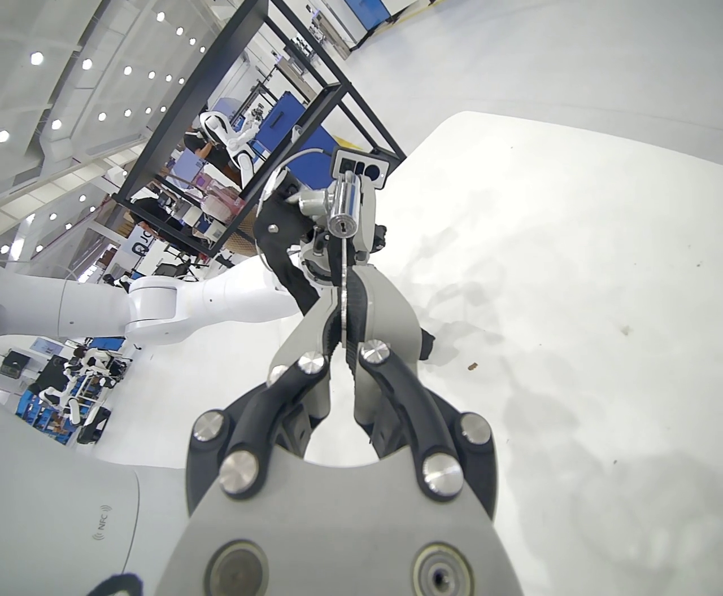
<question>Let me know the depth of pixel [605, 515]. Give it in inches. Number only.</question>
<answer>6.3</answer>
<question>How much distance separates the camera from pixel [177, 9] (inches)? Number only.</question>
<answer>158.1</answer>
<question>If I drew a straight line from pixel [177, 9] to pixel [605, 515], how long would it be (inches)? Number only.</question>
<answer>271.3</answer>
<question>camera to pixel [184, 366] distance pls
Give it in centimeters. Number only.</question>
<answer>305.4</answer>
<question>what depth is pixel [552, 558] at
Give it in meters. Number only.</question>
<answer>0.168</answer>
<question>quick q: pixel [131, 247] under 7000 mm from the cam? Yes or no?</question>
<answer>Yes.</answer>
